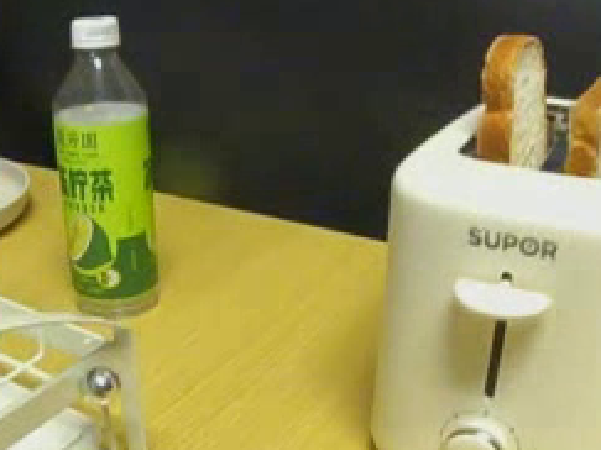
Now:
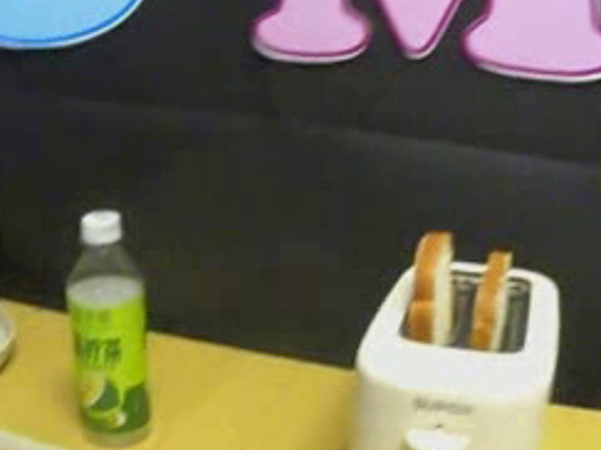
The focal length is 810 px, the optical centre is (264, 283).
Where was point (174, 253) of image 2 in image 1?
[232, 109]
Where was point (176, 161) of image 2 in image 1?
[233, 2]
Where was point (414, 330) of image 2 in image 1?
[484, 148]
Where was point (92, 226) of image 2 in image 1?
[85, 30]
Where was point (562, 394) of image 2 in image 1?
out of view
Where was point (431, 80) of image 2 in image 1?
out of view
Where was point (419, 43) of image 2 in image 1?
out of view
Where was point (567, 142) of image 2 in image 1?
out of view
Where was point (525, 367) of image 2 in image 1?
out of view
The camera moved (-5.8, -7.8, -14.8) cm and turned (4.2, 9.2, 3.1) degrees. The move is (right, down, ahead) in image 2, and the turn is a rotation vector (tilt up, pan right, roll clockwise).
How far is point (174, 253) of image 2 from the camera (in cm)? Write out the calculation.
Same point in image 1: (232, 109)
Lens distortion: too large to triangulate
Estimated depth ≈ 85.6 cm
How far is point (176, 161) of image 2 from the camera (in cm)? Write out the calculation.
Same point in image 1: (233, 2)
Lens distortion: too large to triangulate
Estimated depth ≈ 81.3 cm
